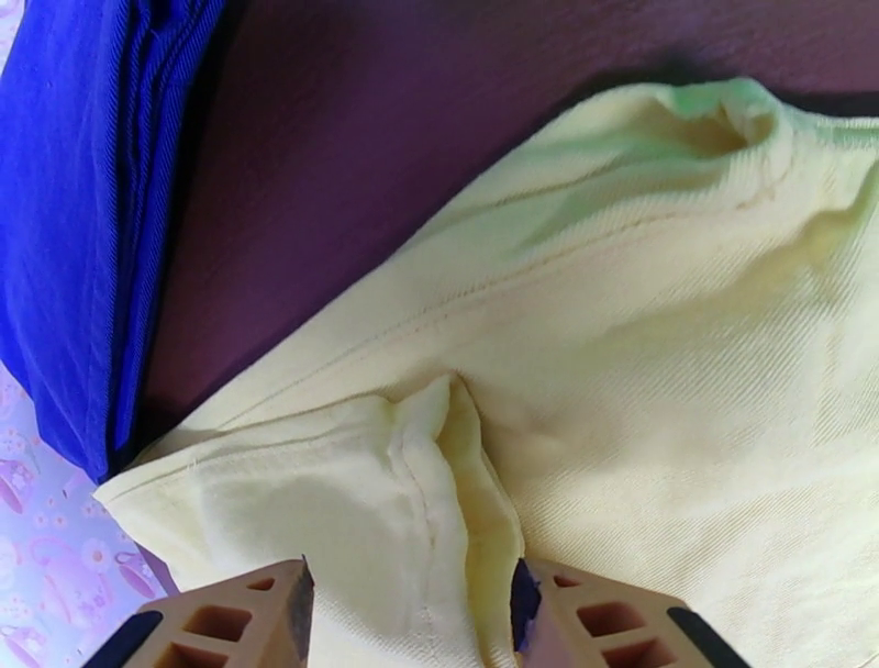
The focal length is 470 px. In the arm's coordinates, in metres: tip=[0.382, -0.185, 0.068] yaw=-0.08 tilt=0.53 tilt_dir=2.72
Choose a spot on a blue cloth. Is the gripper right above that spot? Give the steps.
Blue cloth: at (99, 73)
Going straight down, the gripper lands at: (493, 488)
Offset right in the image ~ -0.117 m
Offset up in the image ~ 0.127 m
Image right, in the arm's axes = (cos(yaw), sin(yaw)) = (cos(-0.08), sin(-0.08)) = (0.997, -0.080)
Image up, in the arm's axes = (-sin(yaw), cos(yaw)) = (0.080, 0.997)
Move = offset right * image right + offset up * image up = -0.117 * (0.997, -0.080) + 0.127 * (0.080, 0.997) = (-0.106, 0.136) m
Goal = tip + move = (0.382, -0.185) + (-0.106, 0.136) = (0.276, -0.049) m
Length of the move = sqrt((-0.106)**2 + 0.136**2) = 0.172 m
Lined up (within 0.02 m)? 0.172 >= 0.02, so no
